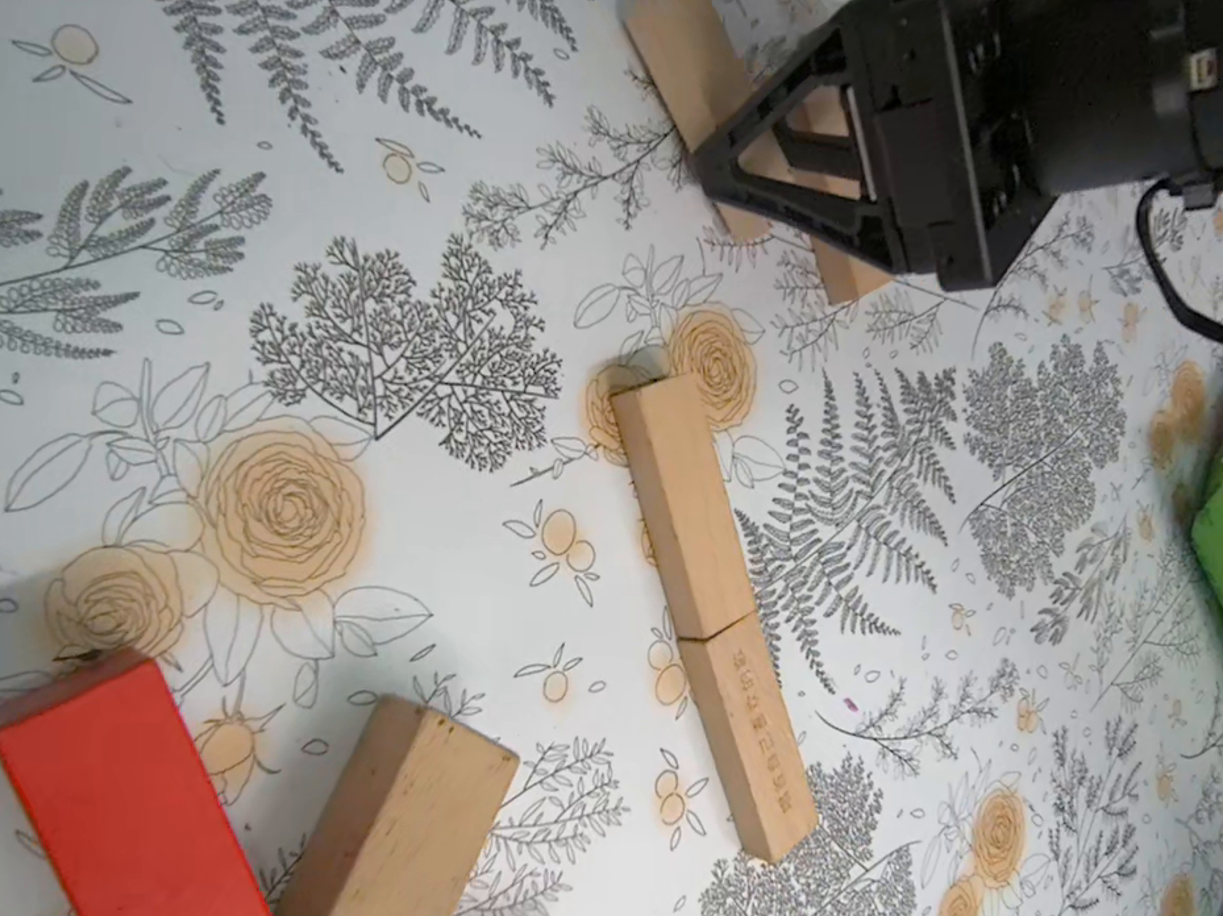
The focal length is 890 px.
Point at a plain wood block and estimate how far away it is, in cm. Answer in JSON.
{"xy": [391, 853], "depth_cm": 19.9}
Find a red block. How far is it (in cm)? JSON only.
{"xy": [94, 744], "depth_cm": 16.6}
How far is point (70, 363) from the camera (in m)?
0.191
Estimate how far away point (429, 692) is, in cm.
23.6
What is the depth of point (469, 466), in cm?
24.5
